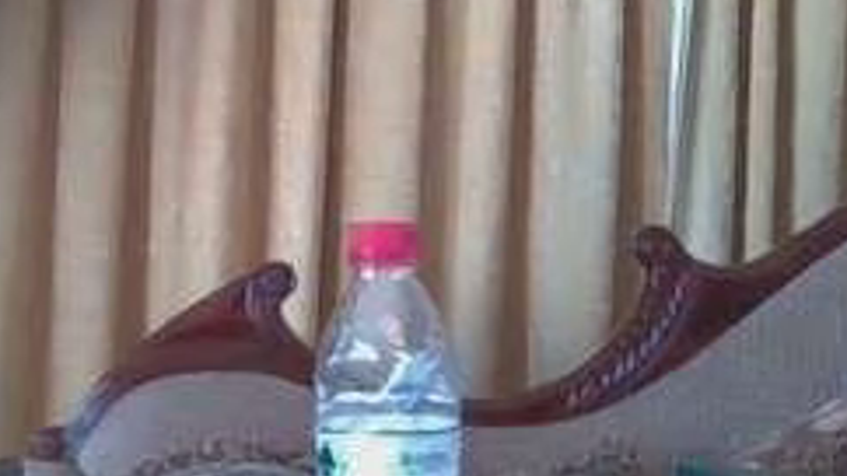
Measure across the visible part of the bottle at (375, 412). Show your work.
True size ≈ 6.3 cm
Opposite edges: (315, 414), (459, 410)
Size in the image = √((459 − 315)² + (414 − 410)²) = 144 px
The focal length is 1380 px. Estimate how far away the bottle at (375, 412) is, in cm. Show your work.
Depth = focal length × true size ÷ size in the image = 1380 × 6.3 ÷ 144 = 60.4 cm
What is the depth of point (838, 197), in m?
2.556
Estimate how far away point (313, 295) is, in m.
2.523
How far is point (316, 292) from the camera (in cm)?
252.0
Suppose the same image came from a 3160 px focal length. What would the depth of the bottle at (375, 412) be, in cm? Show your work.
Depth = focal length × true size ÷ size in the image = 3160 × 6.3 ÷ 144 = 138.2 cm
